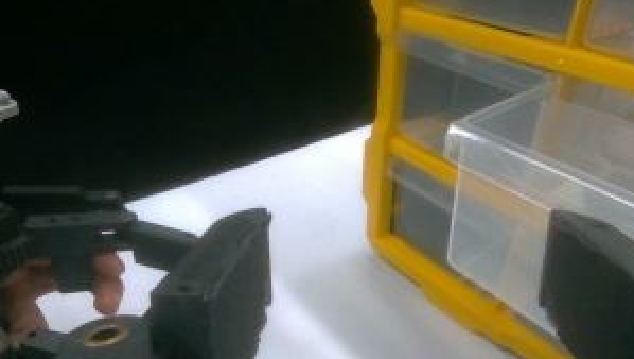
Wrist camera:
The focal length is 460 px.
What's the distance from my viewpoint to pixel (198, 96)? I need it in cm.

61.7 cm.

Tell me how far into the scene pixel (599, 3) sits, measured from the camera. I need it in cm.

21.5 cm.

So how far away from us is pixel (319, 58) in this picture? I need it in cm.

68.7 cm.

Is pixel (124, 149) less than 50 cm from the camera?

No.

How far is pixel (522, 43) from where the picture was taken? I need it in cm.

24.6 cm.

